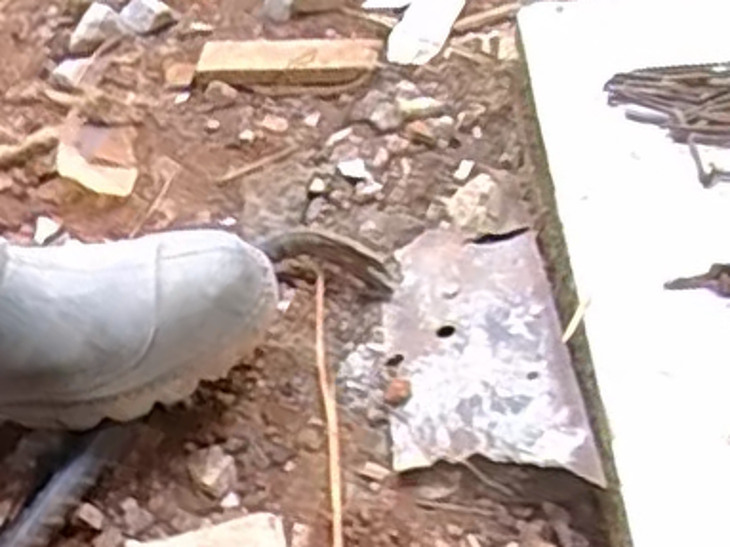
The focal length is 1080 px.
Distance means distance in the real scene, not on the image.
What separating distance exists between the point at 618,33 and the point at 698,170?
0.324 ft

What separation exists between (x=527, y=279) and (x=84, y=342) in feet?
0.683

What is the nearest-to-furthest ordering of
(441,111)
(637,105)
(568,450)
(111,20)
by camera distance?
1. (568,450)
2. (637,105)
3. (441,111)
4. (111,20)

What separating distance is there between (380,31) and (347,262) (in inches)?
10.36

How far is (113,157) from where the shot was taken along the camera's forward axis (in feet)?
2.198

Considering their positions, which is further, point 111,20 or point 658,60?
point 111,20

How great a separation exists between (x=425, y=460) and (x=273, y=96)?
1.073 feet

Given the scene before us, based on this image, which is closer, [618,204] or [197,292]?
[197,292]

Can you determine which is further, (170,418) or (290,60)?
(290,60)

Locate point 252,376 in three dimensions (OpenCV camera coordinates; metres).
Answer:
(-0.054, 0.049, 0.511)

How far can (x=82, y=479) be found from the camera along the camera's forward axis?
45.6 centimetres

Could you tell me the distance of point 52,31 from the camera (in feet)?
2.578

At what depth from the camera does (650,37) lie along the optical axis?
571 mm

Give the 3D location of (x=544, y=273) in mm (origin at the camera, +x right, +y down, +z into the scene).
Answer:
(85, 0, 515)

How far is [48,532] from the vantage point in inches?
17.59

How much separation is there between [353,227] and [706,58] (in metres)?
0.203

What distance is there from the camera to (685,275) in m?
0.471

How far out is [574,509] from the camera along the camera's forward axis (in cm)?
44.8

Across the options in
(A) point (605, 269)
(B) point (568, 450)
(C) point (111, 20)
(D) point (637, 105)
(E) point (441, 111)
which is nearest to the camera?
(B) point (568, 450)

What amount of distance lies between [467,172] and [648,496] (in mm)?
266

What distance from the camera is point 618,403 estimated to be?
43.1 cm

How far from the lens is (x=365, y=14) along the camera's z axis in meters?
0.773

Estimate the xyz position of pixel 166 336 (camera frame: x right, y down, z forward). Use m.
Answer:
(-0.083, 0.026, 0.447)
